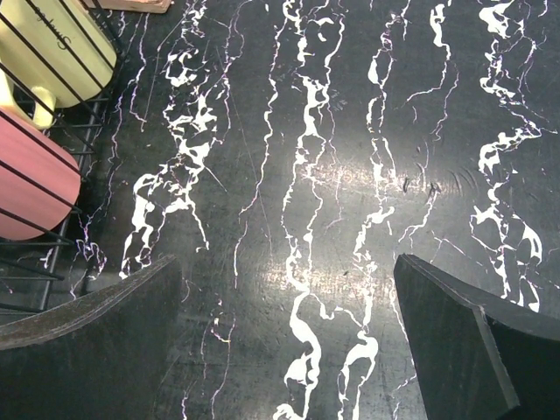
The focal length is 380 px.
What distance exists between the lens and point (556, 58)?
329 mm

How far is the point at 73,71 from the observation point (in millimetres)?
308

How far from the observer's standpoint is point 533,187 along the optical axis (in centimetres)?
29.0

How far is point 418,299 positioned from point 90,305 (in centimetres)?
9.5

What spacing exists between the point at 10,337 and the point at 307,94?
310 mm

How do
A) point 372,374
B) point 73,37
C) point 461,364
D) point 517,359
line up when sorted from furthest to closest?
point 73,37 > point 372,374 > point 461,364 > point 517,359

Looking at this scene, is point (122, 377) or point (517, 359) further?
point (122, 377)

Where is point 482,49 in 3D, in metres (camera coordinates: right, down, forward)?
(0.187, -0.148, 0.341)

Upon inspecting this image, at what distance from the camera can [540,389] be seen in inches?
2.40

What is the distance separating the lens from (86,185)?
33.6 cm

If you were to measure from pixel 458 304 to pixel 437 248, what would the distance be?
0.675 feet

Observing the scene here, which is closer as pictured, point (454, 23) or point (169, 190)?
point (169, 190)

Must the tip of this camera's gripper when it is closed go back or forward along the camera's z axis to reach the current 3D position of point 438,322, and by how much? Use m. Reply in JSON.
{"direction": "back", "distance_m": 0.045}

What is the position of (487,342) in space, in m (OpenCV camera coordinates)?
(0.044, 0.028, 0.077)

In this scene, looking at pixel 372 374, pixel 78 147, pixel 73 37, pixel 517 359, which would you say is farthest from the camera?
pixel 78 147

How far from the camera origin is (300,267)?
290 mm

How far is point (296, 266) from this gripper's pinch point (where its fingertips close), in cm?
14.3

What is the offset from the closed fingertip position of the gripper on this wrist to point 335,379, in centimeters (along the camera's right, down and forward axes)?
(3.5, 9.7, 11.1)

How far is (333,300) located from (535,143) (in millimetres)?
212

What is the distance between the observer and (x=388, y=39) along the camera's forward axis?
1.167 feet

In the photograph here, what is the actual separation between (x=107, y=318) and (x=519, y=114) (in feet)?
1.145

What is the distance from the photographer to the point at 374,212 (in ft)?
0.979

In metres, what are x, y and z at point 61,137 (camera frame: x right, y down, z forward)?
(-0.201, -0.066, 0.356)

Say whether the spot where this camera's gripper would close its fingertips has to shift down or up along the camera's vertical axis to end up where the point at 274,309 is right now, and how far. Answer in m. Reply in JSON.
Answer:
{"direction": "down", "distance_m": 0.053}

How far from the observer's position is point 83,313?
89 mm

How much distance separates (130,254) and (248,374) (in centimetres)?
13.3
